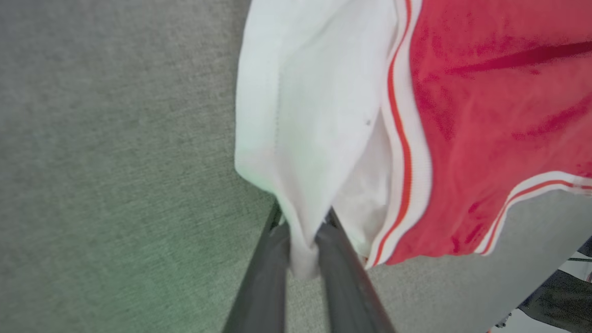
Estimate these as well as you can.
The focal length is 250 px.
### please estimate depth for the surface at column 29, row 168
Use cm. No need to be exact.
~10 centimetres

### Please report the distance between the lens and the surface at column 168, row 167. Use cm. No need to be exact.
~11 centimetres

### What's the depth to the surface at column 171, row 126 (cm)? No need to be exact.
~11 centimetres

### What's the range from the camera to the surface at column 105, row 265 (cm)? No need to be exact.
~11 centimetres

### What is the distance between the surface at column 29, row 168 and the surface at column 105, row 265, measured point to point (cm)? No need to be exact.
~5 centimetres

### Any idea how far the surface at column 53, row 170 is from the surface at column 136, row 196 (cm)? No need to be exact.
~3 centimetres

